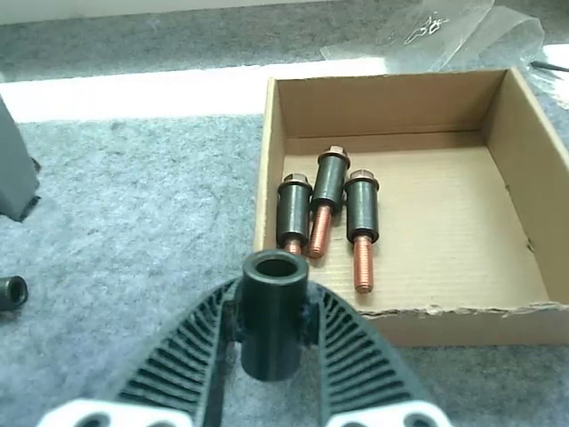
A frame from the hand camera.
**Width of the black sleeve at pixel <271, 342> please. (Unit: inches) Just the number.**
0.8

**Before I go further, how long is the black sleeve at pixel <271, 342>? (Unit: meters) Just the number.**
0.038

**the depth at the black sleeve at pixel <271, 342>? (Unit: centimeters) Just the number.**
11.3

